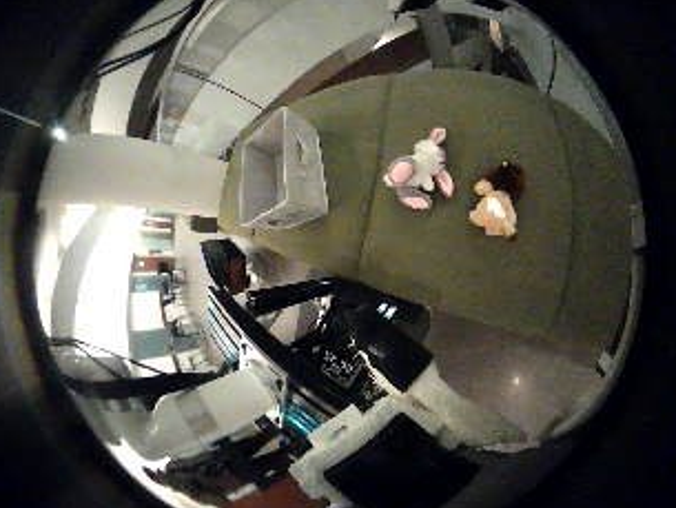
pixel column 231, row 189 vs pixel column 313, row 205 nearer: pixel column 313, row 205
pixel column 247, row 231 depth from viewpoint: 0.81 metres
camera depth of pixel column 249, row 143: 0.51 metres
